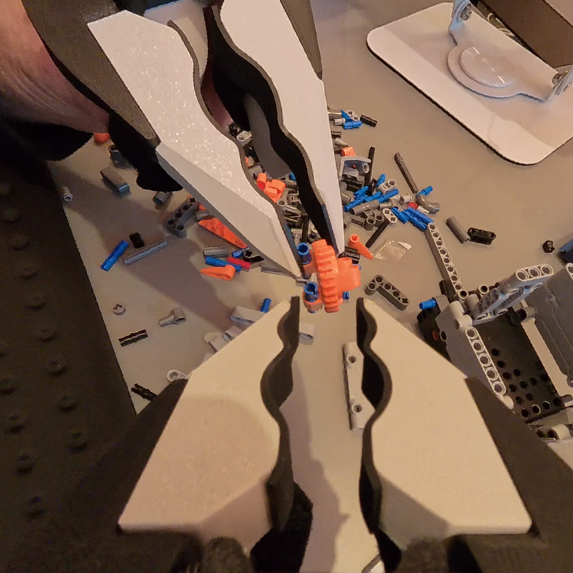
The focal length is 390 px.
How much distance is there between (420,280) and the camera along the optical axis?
28.7 centimetres

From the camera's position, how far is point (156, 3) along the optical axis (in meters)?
0.164

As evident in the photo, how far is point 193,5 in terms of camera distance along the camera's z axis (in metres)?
0.170

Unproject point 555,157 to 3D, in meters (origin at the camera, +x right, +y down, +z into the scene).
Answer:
(0.264, -0.121, 0.373)

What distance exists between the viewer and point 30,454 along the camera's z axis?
0.195m

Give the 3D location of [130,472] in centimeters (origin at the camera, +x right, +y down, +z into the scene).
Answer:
(-2.8, 3.4, 7.0)

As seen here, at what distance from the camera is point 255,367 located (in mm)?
96

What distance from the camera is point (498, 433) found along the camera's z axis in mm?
72

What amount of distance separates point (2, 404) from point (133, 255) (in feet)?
0.375

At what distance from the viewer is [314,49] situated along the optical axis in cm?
16.0

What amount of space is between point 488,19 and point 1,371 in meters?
0.607

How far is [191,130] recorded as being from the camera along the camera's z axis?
0.478 ft

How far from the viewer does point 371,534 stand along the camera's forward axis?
19.4 cm

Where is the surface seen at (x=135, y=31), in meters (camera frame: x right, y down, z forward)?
(-0.047, -0.081, 0.147)
